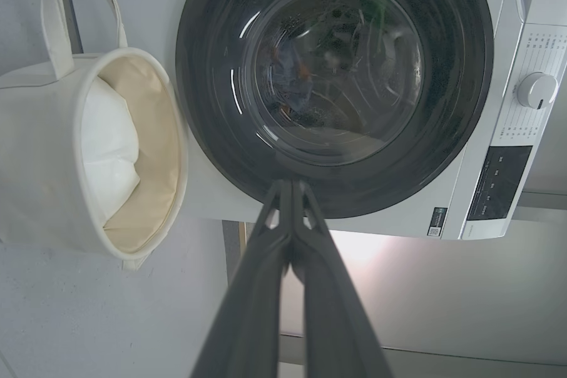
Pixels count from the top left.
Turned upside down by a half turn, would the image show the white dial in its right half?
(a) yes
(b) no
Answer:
(b) no
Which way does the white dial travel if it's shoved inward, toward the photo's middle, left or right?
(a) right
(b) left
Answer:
(b) left
